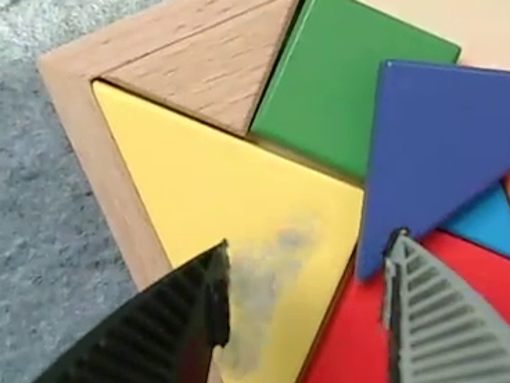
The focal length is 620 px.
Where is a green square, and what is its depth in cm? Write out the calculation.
Pixel: (318, 101)
Edges: (321, 163), (386, 16)
Apparent size = √((386 - 321)² + (163 - 16)²) = 161 px
Physical size ≈ 3.5 cm
Distance from the camera = focal length · physical size / apparent size = 620 · 3.5 / 161 = 13.5 cm
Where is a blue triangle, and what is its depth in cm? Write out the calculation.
Pixel: (453, 128)
Edges: (396, 59), (490, 187)
Apparent size = √((490 - 396)² + (187 - 59)²) = 159 px
Physical size ≈ 3.3 cm
Distance from the camera = focal length · physical size / apparent size = 620 · 3.3 / 159 = 12.9 cm
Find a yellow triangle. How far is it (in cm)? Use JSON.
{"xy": [211, 185], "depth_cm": 14.1}
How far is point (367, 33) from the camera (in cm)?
13.6
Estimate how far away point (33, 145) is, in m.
0.15
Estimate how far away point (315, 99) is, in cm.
13.8
